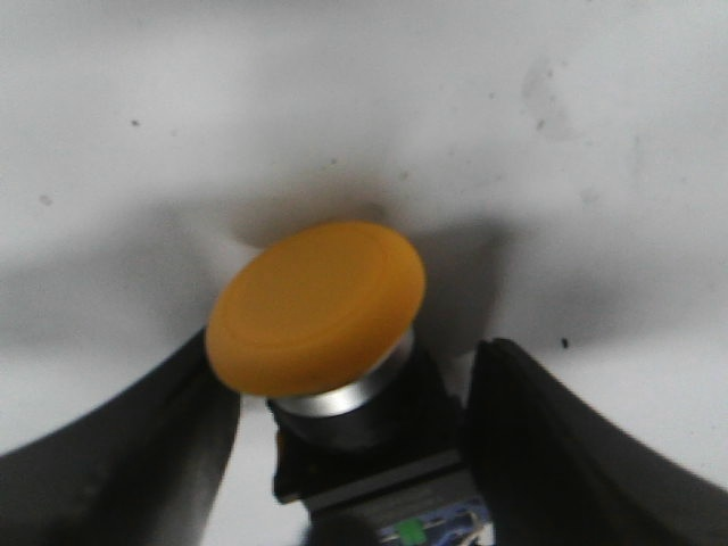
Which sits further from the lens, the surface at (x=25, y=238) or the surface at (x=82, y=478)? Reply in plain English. The surface at (x=25, y=238) is further away.
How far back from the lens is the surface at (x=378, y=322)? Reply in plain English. 8.6 cm.
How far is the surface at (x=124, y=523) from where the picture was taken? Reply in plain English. Close to 7.2 cm.
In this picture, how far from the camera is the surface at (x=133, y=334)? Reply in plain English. That's 11.6 cm.
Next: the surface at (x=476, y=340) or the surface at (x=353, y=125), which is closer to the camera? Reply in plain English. Should be the surface at (x=353, y=125).
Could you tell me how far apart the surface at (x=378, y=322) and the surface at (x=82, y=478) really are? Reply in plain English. My estimate is 4.4 cm.
